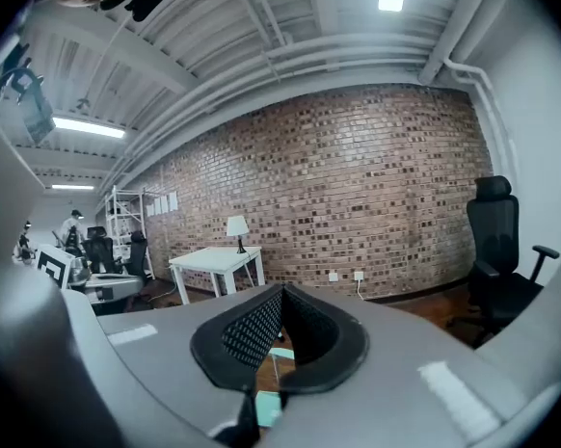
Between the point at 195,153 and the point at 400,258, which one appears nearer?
the point at 400,258

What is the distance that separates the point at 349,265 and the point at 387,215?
0.60 meters

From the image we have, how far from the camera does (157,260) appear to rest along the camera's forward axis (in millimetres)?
2349

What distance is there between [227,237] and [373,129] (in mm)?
1977

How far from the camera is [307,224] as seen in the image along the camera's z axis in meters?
1.40

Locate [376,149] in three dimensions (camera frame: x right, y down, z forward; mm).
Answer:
(904, -687, 1104)

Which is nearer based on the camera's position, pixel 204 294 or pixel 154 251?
pixel 204 294

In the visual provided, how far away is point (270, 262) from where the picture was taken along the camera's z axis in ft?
5.16

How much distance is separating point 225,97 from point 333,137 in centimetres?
130.4

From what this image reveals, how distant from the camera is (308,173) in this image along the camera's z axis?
133.4cm

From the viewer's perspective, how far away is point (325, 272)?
1397 millimetres

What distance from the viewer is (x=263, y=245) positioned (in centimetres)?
157.1

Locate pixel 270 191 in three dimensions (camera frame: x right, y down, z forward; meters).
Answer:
(-0.106, -0.342, 1.476)

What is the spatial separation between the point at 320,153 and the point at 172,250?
104.51 inches

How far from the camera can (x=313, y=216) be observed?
4.500 feet

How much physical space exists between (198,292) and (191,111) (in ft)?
8.36

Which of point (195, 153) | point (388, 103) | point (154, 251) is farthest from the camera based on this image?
point (154, 251)

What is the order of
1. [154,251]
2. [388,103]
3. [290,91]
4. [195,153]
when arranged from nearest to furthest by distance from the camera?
[388,103] → [290,91] → [195,153] → [154,251]

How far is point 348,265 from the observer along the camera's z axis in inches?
51.93

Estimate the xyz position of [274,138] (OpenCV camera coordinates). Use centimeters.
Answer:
(-7.0, -91.7, 139.4)

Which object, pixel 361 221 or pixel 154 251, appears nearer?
pixel 361 221

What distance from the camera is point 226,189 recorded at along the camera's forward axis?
164.1cm

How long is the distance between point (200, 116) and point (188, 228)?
5.538 feet
